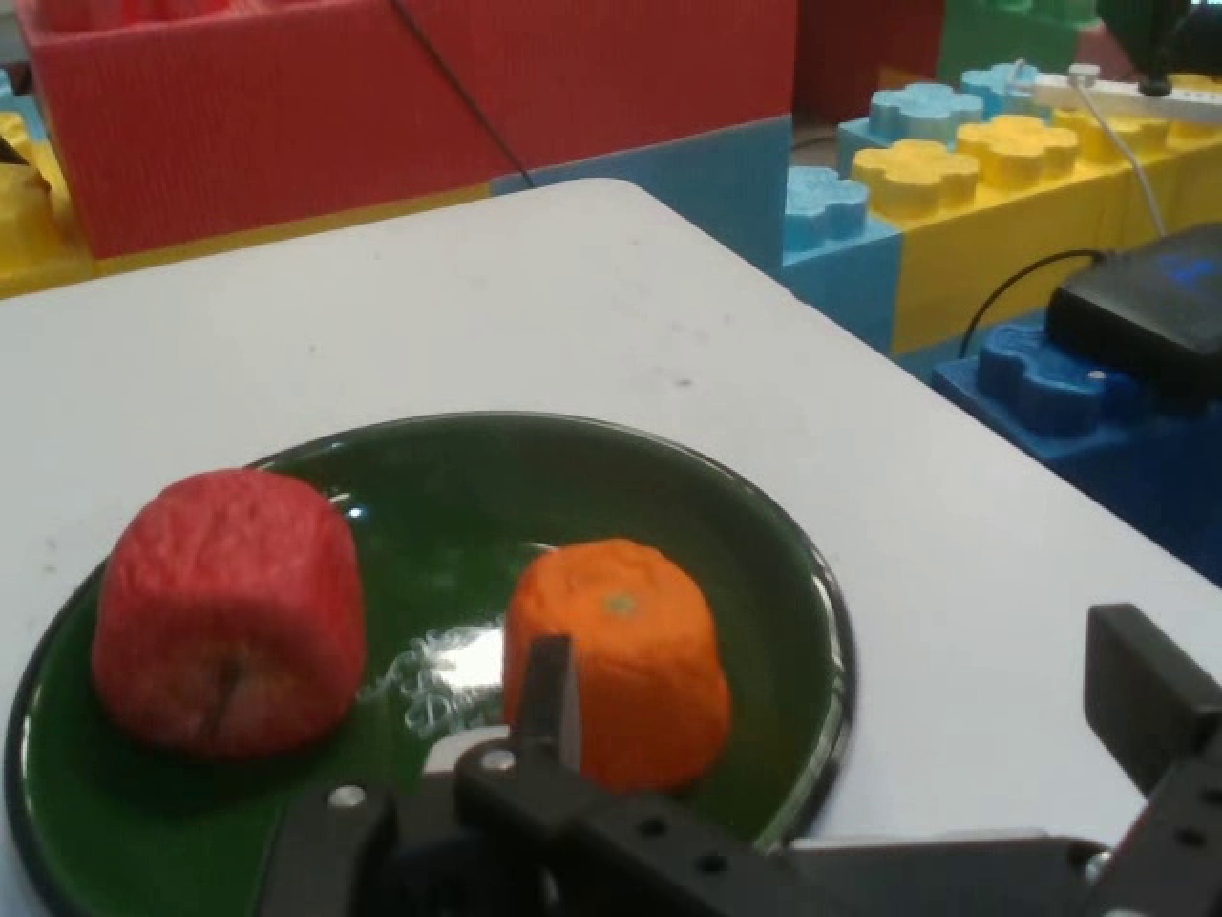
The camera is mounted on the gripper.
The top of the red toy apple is 66 millimeters above the table.
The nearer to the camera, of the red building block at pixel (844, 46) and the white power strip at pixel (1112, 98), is the white power strip.
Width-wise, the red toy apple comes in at 67 millimeters.
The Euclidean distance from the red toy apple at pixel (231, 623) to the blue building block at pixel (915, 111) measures 1269 millimeters.
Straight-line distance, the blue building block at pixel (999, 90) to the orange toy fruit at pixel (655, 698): 1364 millimeters.
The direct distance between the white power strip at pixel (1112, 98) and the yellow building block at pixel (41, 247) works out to 1155 millimeters.
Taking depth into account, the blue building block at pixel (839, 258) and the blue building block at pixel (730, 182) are 177 millimeters apart.
